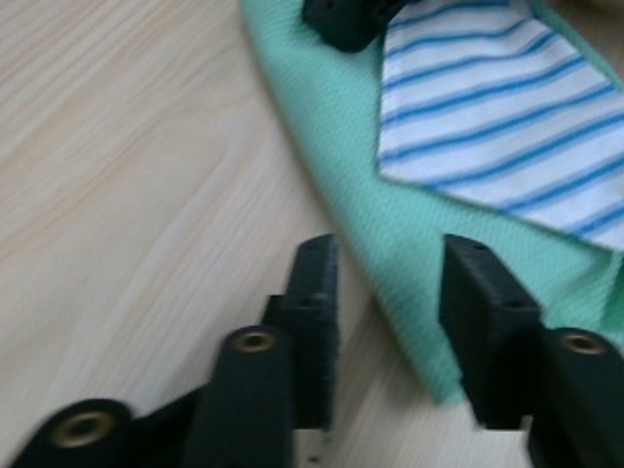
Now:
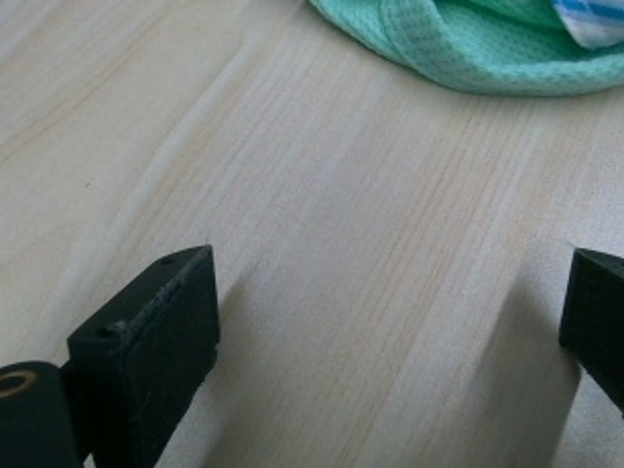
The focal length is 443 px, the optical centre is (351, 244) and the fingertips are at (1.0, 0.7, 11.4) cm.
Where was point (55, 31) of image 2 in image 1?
[56, 133]
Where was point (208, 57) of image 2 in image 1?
[195, 165]
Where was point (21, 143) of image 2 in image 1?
[23, 239]
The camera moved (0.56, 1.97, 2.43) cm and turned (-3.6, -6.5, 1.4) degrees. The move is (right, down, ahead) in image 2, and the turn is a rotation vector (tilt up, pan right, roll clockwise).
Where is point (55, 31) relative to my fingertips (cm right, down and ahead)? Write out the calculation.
Same point in image 1: (56, 133)
Lens distortion: small
Without the rotation = (56, 133) rotated by (3.6, 6.5, -1.4) degrees = (117, 118)
Shift in y = 118 - 31 = 87 px
Pixels from centre = 118 - 244 = -126 px
Depth = (focal length * move down - pixels from centre * move ahead) / shift = (443 * 1.97 - (-126) * 2.43) / 87 = (872.71 - (-306.18)) / 87 = 1178.89 / 87 = 13.6 cm
Right of the camera = (x - centre x) * depth / focal length = (55 - 351) * 13.6 / 443 = -9.1 cm
Down from the camera = (y - centre y) * depth / focal length = (31 - 244) * 13.6 / 443 = -6.5 cm
From the fingertips = (right, down, depth) - fingertips = (-9.1, -6.5, 13.6) - (1.0, 0.7, 11.4) = (-10.1, -7.2, 2.2) cm
Between the fingers? no
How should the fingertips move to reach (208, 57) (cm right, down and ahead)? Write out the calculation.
Same point in image 1: (195, 165)
Lens distortion: small
Without the rotation = (195, 165) rotated by (3.6, 6.5, -1.4) degrees = (246, 142)
Shift in y = 142 - 57 = 85 px
Pixels from centre = 142 - 244 = -102 px
Depth = (focal length * move down - pixels from centre * move ahead) / shift = (443 * 1.97 - (-102) * 2.43) / 85 = (872.71 - (-247.86)) / 85 = 1120.57 / 85 = 13.2 cm
Right of the camera = (x - centre x) * depth / focal length = (208 - 351) * 13.2 / 443 = -4.3 cm
Down from the camera = (y - centre y) * depth / focal length = (57 - 244) * 13.2 / 443 = -5.6 cm
From the fingertips = (right, down, depth) - fingertips = (-4.3, -5.6, 13.2) - (1.0, 0.7, 11.4) = (-5.3, -6.3, 1.8) cm
Between the fingers? no
